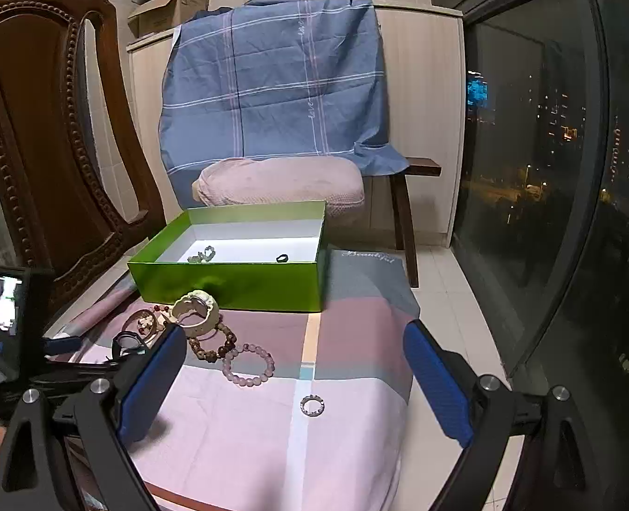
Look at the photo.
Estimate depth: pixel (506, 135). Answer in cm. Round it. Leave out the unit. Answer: 76
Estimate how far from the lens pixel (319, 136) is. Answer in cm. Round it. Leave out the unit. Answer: 107
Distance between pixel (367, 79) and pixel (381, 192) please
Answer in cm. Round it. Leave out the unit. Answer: 49
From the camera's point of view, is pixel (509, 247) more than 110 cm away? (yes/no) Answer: No.
